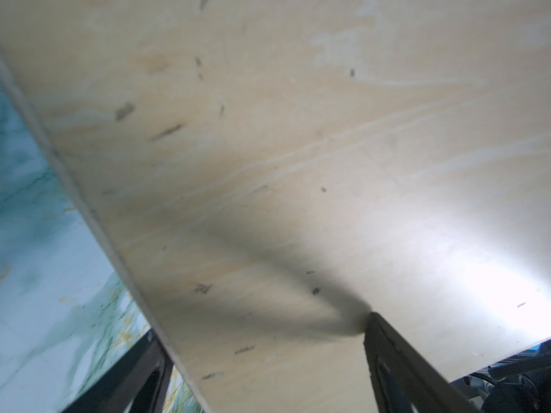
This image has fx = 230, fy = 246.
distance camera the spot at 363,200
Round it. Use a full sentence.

The spot at 363,200 has a depth from the camera of 0.07 meters.

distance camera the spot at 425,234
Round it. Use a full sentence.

The spot at 425,234 has a depth from the camera of 0.09 meters.

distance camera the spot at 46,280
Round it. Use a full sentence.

The spot at 46,280 has a depth from the camera of 0.10 meters.

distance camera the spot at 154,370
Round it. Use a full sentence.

The spot at 154,370 has a depth from the camera of 0.08 meters.

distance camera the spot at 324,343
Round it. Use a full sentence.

The spot at 324,343 has a depth from the camera of 0.10 meters.

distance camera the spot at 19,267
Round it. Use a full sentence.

The spot at 19,267 has a depth from the camera of 0.09 meters.

